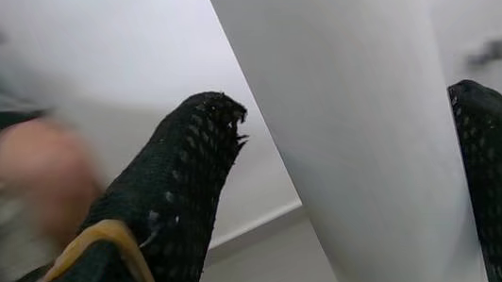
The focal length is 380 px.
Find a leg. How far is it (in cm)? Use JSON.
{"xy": [321, 81], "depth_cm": 6.4}
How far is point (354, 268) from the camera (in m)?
0.084
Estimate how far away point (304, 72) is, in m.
0.064
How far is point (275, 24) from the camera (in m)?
0.061
